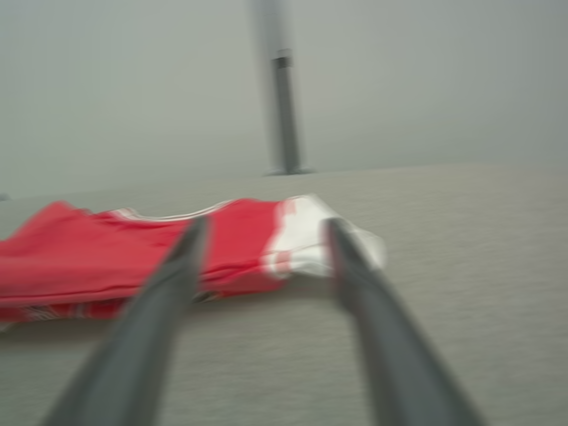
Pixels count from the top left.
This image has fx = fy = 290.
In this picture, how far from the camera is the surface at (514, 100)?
57.1 cm

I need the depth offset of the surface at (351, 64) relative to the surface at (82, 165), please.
-21.0 cm

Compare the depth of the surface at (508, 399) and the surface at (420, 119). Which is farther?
The surface at (420, 119)

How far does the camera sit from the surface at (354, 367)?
17.3 cm

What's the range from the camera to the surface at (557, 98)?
55.4 cm

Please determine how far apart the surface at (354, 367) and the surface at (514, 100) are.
65.5 cm

